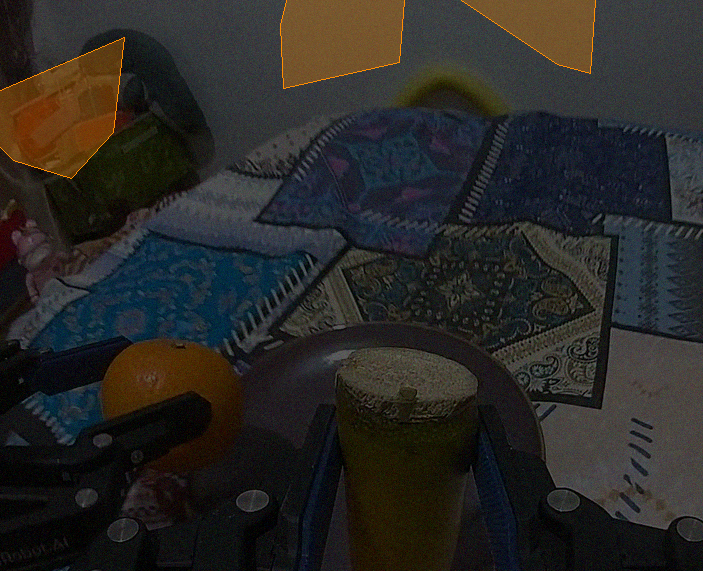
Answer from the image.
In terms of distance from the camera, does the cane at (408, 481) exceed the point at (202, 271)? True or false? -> False.
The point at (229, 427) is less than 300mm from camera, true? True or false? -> True.
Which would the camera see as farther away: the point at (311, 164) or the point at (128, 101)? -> The point at (128, 101).
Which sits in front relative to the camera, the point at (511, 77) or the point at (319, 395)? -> The point at (319, 395).
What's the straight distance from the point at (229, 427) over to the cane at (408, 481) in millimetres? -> 103mm.
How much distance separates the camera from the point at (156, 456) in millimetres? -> 132mm.
